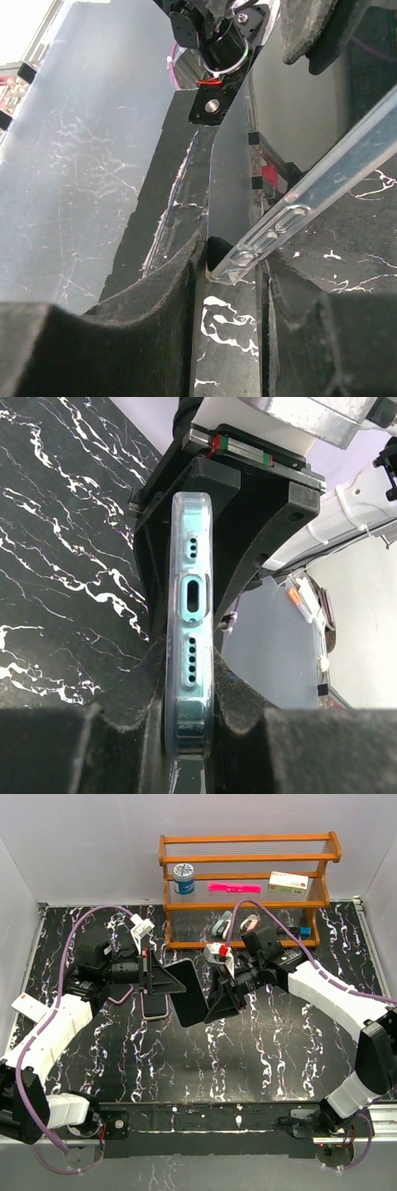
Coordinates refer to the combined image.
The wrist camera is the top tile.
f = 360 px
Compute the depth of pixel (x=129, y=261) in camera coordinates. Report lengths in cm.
Around 44.3 cm

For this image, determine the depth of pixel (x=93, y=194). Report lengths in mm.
Around 527 mm

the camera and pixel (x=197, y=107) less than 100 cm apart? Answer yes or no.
Yes

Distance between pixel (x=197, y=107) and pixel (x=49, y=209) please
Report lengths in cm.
Around 26.9 cm

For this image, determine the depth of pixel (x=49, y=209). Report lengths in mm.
Around 563 mm

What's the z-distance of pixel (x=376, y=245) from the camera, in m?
Around 0.306 m

